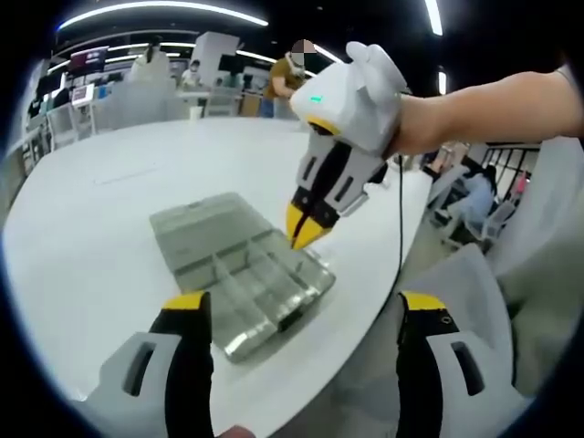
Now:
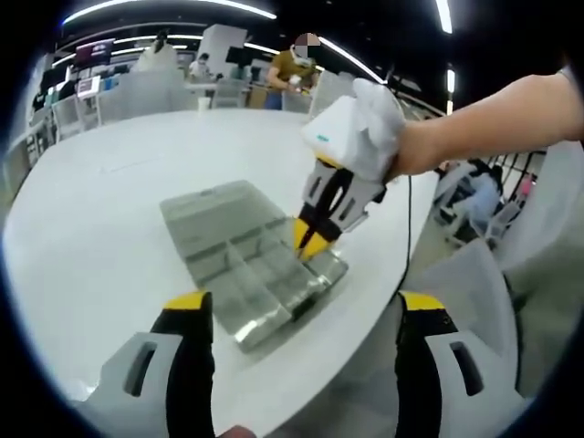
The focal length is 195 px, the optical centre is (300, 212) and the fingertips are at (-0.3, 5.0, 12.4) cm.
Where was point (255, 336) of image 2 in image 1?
[246, 347]
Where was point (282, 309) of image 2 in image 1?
[268, 323]
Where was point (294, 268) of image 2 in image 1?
[281, 280]
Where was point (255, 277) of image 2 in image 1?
[242, 290]
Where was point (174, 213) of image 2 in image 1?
[164, 226]
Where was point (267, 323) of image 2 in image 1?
[257, 335]
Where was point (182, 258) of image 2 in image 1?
[170, 271]
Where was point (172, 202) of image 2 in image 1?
[161, 214]
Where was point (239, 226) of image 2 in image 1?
[227, 239]
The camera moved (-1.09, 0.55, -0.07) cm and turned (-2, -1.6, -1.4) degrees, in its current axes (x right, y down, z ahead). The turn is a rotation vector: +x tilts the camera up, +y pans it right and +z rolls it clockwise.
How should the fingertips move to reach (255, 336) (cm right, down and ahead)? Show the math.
In image 1: (246, 347)
Lens distortion: too large to triangulate
Estimated depth ≈ 14.7 cm
Right of the camera ≈ -4.0 cm
Down from the camera ≈ 11.2 cm
Offset = (right, down, depth) - fingertips = (-4.0, 11.2, 14.7) - (-0.3, 5.0, 12.4) = (-3.7, 6.2, 2.3) cm
Is that point where the fingertips would close? no
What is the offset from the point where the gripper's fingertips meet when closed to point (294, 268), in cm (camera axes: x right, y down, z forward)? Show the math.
In image 1: (281, 280)
Lens distortion: small
With the camera's turn undone = (281, 280) rotated by (2, 1.6, 1.4) degrees = (285, 272)
Shift in x = 285 - 294 = -9 px, too small to triangulate
Estimated depth ≈ 22.6 cm
Right of the camera ≈ -0.7 cm
Down from the camera ≈ 6.7 cm
Offset = (right, down, depth) - fingertips = (-0.7, 6.7, 22.6) - (-0.3, 5.0, 12.4) = (-0.4, 1.7, 10.2) cm
Is that point where the fingertips would close? no
